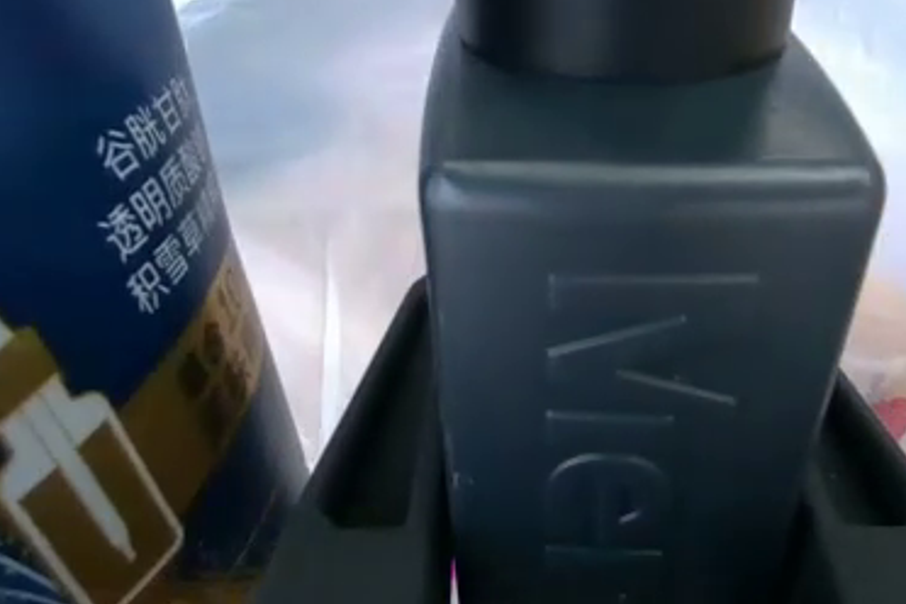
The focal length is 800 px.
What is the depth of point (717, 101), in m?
0.061
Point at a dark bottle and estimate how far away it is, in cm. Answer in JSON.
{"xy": [653, 183], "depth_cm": 5.5}
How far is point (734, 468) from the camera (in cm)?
7.1
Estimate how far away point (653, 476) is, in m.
0.071
